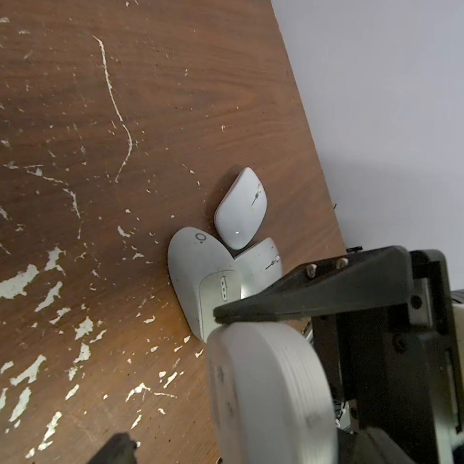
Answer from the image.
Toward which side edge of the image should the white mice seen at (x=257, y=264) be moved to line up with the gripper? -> left
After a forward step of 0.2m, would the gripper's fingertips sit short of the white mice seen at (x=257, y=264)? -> Yes
